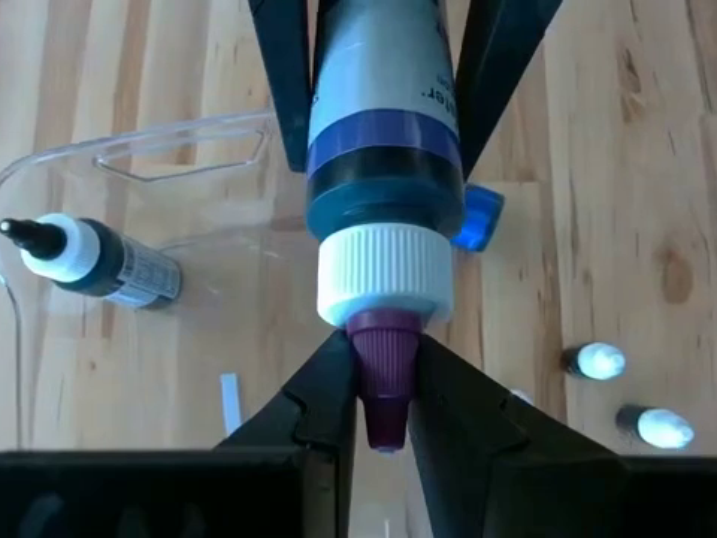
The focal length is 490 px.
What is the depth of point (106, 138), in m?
0.322
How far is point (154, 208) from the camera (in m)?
0.309
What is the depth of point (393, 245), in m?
0.092
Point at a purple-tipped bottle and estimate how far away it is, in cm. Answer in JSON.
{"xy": [383, 329], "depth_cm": 9.1}
